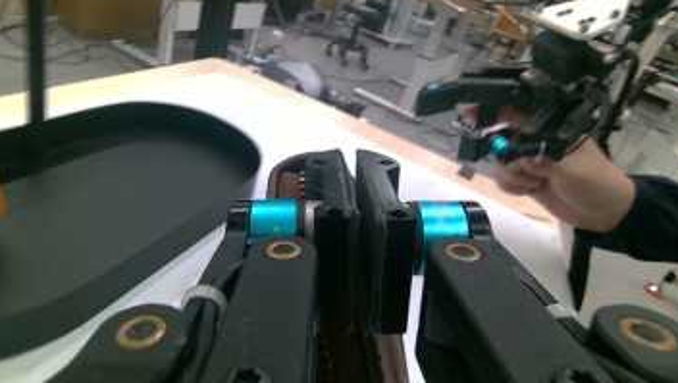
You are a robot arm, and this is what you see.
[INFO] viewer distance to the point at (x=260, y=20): 100.8 inches
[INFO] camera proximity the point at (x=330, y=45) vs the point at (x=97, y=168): The point at (x=97, y=168)
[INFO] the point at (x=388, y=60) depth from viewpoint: 153.8 inches
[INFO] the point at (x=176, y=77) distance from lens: 22.6 inches
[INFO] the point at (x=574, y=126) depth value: 12.2 inches
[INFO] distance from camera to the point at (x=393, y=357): 3.9 inches
